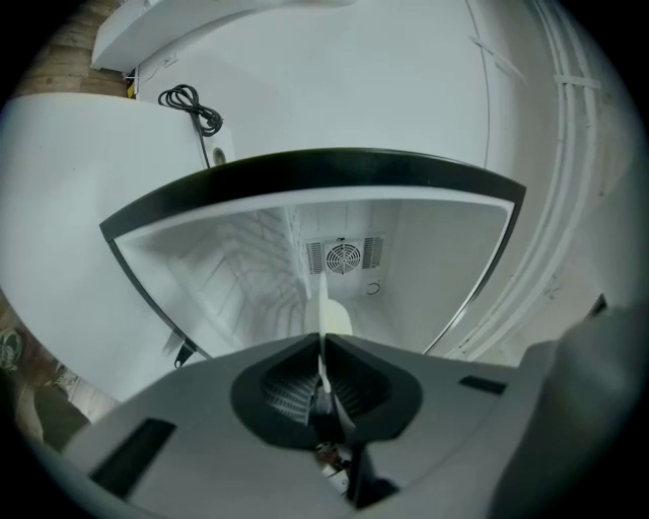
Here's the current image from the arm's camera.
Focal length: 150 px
range to point (416,195) - 89 millimetres.
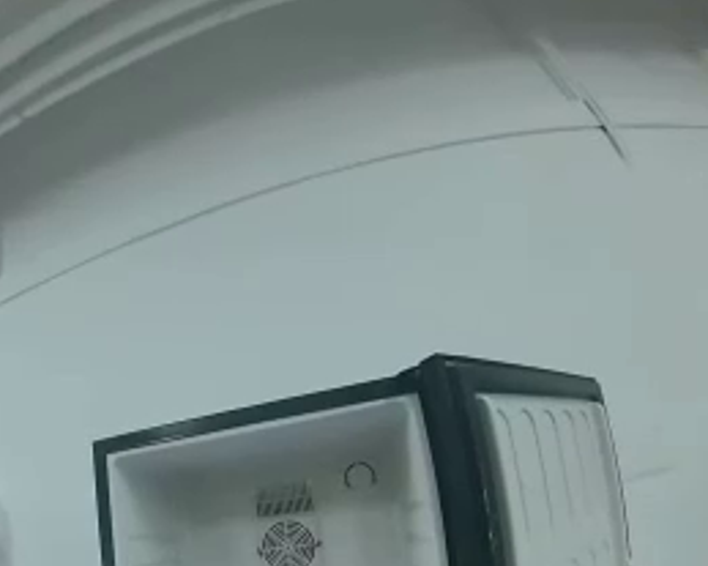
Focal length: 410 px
range to point (291,231) - 1409 millimetres.
